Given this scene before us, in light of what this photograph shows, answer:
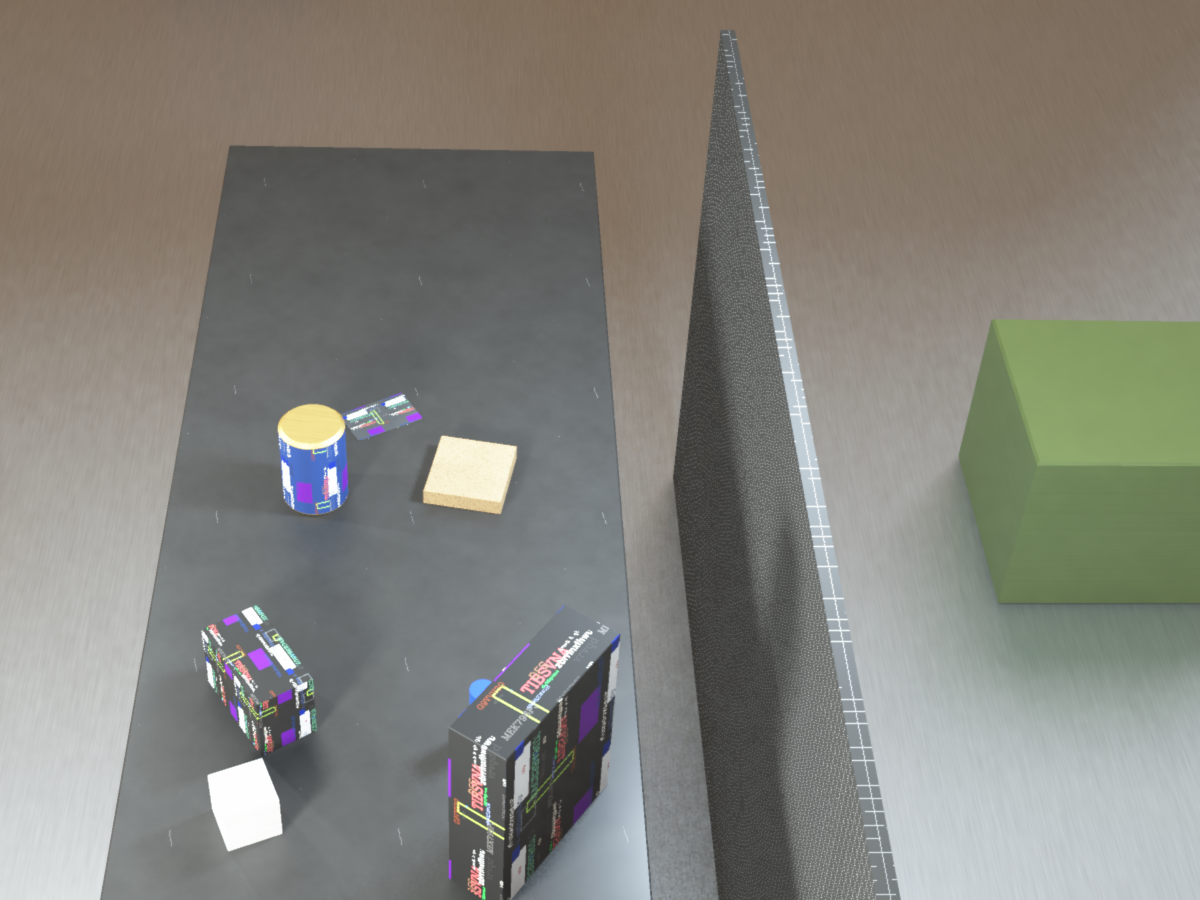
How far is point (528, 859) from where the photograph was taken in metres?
1.80

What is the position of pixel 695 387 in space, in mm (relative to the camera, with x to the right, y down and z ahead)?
(145, -95, 2897)

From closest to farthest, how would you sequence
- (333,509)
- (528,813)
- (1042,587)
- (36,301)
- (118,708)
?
1. (528,813)
2. (333,509)
3. (118,708)
4. (1042,587)
5. (36,301)

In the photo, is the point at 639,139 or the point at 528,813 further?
the point at 639,139

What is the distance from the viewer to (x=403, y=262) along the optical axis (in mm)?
2528

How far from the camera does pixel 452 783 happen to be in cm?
171.6

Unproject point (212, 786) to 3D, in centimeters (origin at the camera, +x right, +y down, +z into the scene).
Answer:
(-37.0, 32.2, 181.9)

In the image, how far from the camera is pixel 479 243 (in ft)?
8.42

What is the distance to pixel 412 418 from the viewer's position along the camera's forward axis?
230.0 cm

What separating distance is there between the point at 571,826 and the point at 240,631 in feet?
1.28

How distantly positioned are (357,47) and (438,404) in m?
2.05

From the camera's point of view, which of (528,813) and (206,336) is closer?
(528,813)

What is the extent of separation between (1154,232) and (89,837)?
237.3 cm

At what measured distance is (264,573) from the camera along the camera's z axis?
6.891 ft

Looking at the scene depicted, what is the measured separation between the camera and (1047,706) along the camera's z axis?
2.88 meters

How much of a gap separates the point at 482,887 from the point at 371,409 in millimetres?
711

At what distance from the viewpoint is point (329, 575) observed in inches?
82.80
